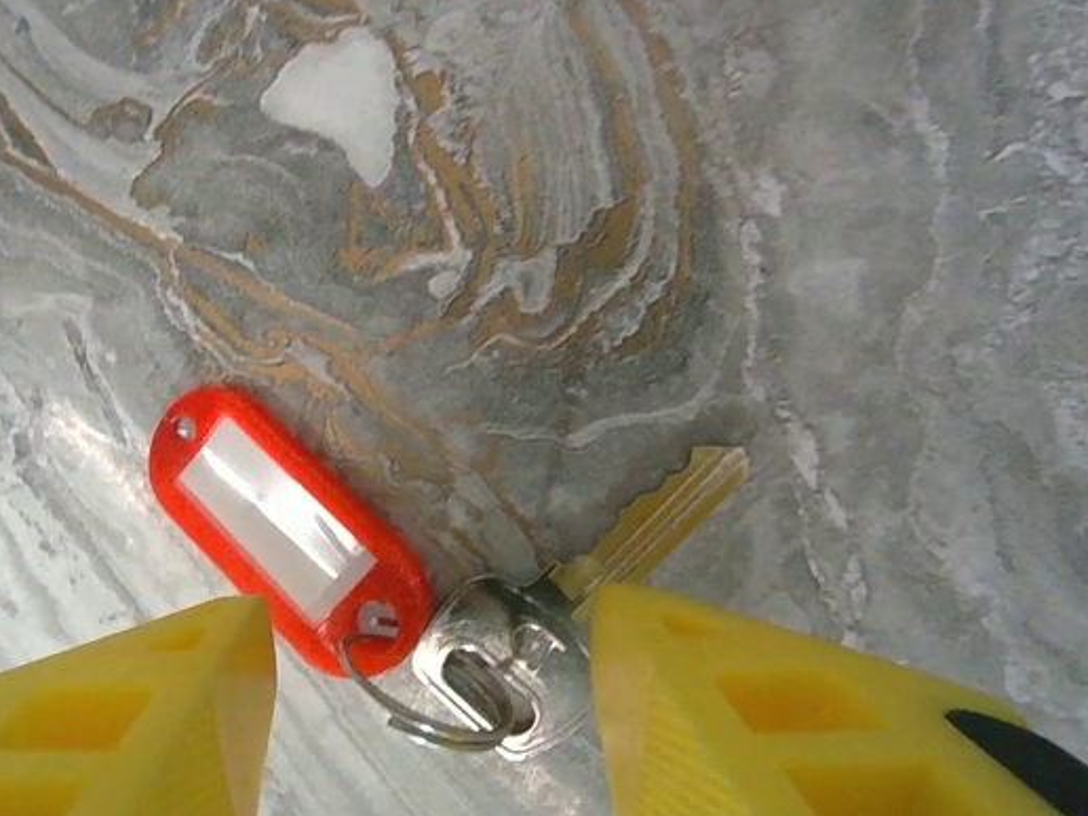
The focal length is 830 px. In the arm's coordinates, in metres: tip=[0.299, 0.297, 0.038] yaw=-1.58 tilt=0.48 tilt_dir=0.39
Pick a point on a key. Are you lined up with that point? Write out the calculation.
Key: pixel (656, 526)
Going straight down, the gripper lands at: (461, 571)
Gap right in the image ≈ 0.026 m
Gap up in the image ≈ 0.007 m
Image right, in the arm's axes = (cos(yaw), sin(yaw)) = (cos(-1.58), sin(-1.58)) = (-0.009, -1.000)
Image up, in the arm's axes = (-sin(yaw), cos(yaw)) = (1.000, -0.009)
Move = gap right · image right + gap up · image up = 0.026 · (-0.009, -1.000) + 0.007 · (1.000, -0.009) = (0.007, -0.026) m
Goal = tip + move = (0.299, 0.297) + (0.007, -0.026) = (0.306, 0.271) m
Length of the move = √(0.007² + (-0.026)²) = 0.027 m
Lined up (within 0.02 m)? 0.027 ≥ 0.02, so no
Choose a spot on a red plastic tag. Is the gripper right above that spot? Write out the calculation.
Red plastic tag: pixel (289, 530)
Going straight down, the gripper lands at: (461, 571)
Gap right in the image ≈ -0.025 m
Gap up in the image ≈ 0.005 m
Image right, in the arm's axes = (cos(yaw), sin(yaw)) = (cos(-1.58), sin(-1.58)) = (-0.009, -1.000)
Image up, in the arm's axes = (-sin(yaw), cos(yaw)) = (1.000, -0.009)
Move = gap right · image right + gap up · image up = -0.025 · (-0.009, -1.000) + 0.005 · (1.000, -0.009) = (0.005, 0.025) m
Goal = tip + move = (0.299, 0.297) + (0.005, 0.025) = (0.304, 0.322) m
Length of the move = √(0.005² + 0.025²) = 0.025 m
Lined up (within 0.02 m)? 0.025 ≥ 0.02, so no
